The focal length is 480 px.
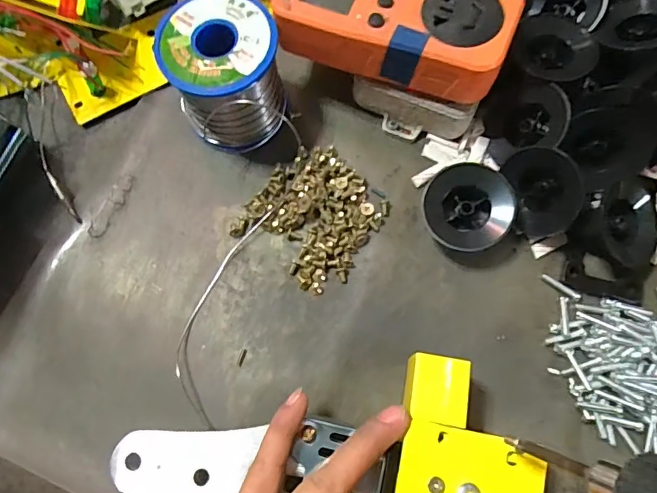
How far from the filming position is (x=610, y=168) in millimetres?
273

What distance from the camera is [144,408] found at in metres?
0.255

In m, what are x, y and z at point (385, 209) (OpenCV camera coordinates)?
(0.034, -0.022, 0.290)

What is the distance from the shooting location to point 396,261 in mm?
284

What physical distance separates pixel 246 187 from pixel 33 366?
16.0 cm

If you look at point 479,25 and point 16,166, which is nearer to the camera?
point 479,25

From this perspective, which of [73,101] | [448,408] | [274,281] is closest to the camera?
[448,408]

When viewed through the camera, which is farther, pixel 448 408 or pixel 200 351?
pixel 200 351

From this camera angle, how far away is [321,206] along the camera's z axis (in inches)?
11.32

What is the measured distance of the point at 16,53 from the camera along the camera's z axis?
0.316 meters

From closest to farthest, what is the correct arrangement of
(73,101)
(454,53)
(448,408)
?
(448,408)
(454,53)
(73,101)

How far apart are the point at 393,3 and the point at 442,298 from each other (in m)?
0.163

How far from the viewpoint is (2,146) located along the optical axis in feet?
0.916

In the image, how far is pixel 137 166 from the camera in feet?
0.995

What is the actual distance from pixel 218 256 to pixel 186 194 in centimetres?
4.8

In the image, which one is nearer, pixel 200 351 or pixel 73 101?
pixel 200 351

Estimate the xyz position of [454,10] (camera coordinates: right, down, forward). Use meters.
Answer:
(0.066, -0.124, 0.257)

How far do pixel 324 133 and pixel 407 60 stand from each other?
0.073m

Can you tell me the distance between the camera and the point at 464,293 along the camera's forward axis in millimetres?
280

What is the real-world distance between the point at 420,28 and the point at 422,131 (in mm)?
67

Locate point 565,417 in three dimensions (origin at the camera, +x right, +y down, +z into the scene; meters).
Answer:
(0.124, 0.090, 0.255)

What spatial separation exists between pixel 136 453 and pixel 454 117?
0.823 feet

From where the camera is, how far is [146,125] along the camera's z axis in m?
0.313
